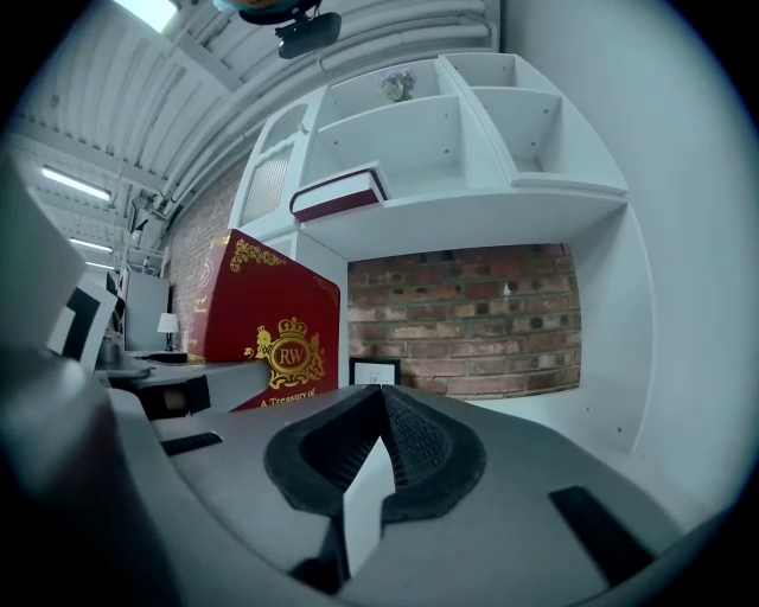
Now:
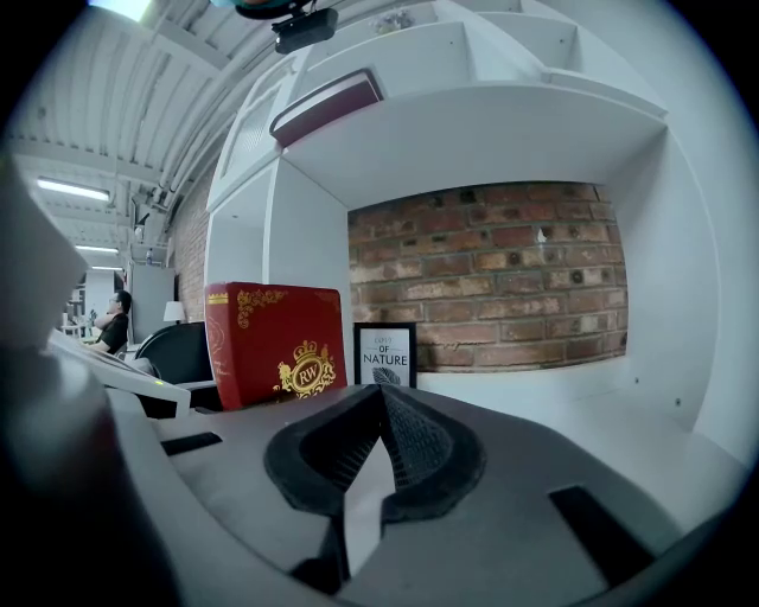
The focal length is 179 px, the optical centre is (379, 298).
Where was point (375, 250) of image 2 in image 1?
[369, 295]
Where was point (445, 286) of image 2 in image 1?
[425, 329]
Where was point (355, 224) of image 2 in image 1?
[353, 271]
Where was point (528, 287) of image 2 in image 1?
[492, 332]
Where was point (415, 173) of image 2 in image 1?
[404, 244]
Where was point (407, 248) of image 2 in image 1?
[395, 296]
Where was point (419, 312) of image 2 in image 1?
[403, 349]
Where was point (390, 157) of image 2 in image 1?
[385, 235]
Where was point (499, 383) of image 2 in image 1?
hidden
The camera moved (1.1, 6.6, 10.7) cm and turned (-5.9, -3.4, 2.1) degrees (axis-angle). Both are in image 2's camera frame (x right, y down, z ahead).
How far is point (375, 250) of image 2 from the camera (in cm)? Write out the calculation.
In image 1: (369, 295)
Lens distortion: small
With the camera's turn undone = (369, 295) rotated by (5.9, 3.4, -2.1) degrees = (379, 277)
Disparity in y = 277 - 250 = 27 px
Pixels from centre = 277 - 298 = -21 px
Depth = (focal length * move down - pixels from centre * move ahead) / disparity = (179 * 6.6 - (-21) * 10.7) / 27 = (1181.4 - (-224.7)) / 27 = 1406.1 / 27 = 52.1 cm
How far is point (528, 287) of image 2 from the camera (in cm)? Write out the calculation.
In image 1: (492, 332)
Lens distortion: too large to triangulate
Depth by eye ≈ 36.5 cm
